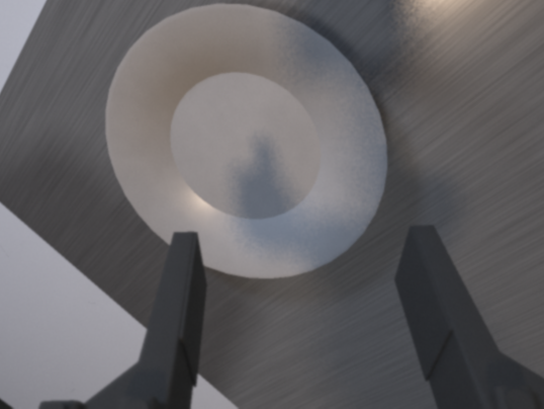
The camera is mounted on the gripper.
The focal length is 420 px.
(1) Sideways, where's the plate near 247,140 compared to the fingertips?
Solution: 1.9cm left
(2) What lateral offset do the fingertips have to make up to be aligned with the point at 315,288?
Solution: 2.7cm right
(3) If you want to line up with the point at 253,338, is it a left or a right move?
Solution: left
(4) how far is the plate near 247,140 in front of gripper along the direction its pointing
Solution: 12.9cm
